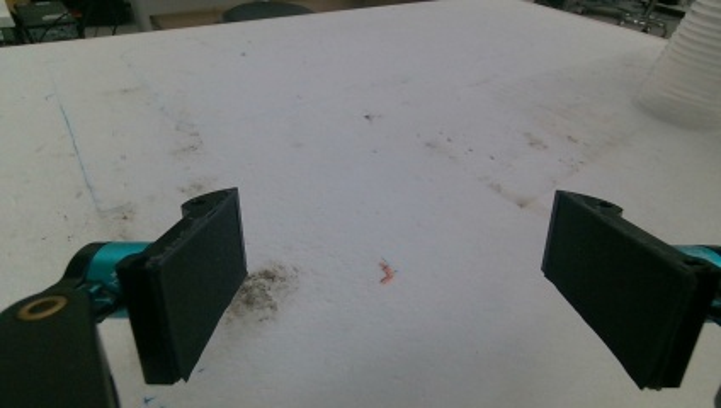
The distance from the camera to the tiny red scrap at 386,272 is 16 cm.
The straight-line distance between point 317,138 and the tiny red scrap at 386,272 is 12 cm.
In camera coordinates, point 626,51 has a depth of 45 cm.
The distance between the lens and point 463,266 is 17 cm.
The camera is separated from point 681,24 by 28 cm.
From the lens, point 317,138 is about 24 cm away.
